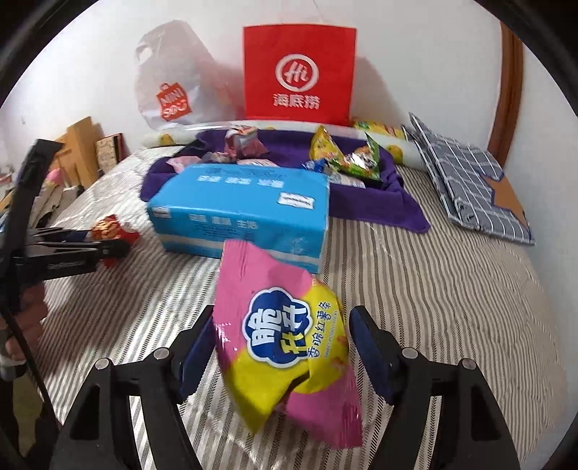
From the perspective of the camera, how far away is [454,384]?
5.3cm

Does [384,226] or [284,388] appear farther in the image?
[384,226]

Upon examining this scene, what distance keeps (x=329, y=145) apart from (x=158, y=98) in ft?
1.415

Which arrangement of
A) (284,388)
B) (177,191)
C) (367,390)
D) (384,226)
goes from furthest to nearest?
(384,226)
(177,191)
(367,390)
(284,388)

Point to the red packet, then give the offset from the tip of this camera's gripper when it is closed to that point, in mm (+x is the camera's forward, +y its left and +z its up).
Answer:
(108,228), offset (56, 193, 62)

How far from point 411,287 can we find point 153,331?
225 millimetres

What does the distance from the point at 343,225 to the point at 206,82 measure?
42.2 cm

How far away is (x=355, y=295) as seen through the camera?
6.92 inches

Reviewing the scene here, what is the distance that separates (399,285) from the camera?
18.3 centimetres

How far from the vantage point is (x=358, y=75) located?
40.0 centimetres

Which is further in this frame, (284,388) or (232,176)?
(232,176)

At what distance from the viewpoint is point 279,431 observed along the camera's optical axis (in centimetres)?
10.2

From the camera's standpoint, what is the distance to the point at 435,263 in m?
0.204

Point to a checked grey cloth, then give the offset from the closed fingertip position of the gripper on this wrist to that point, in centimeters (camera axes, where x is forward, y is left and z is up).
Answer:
[470,188], offset (15.3, -32.8, 14.9)

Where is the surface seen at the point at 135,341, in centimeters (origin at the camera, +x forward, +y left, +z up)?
(13.6, 11.8, -7.0)

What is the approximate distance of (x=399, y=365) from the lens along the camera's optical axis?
6.6 cm

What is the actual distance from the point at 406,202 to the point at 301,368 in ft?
0.734

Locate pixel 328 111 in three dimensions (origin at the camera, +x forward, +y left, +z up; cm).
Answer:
(38.4, -8.7, 28.6)

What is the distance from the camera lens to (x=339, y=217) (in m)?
0.250
